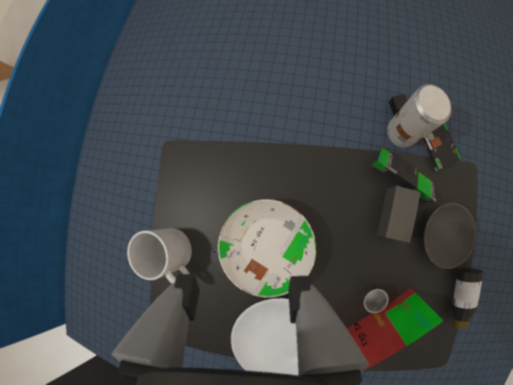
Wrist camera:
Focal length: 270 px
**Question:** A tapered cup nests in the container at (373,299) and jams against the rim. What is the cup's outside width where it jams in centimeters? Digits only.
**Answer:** 3.4

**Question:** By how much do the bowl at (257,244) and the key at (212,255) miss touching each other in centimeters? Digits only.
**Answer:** 2.5

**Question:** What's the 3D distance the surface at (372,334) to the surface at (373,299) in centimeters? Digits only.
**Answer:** 6.1

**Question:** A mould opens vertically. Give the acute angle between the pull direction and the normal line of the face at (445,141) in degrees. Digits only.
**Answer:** 0

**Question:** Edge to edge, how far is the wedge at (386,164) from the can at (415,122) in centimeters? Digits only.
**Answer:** 1.3

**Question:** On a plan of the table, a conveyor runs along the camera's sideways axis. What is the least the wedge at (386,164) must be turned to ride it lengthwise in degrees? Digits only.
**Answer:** 33

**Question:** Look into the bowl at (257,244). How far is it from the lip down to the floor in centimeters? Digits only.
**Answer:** 3.6

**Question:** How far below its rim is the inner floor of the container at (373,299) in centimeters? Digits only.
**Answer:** 3.2

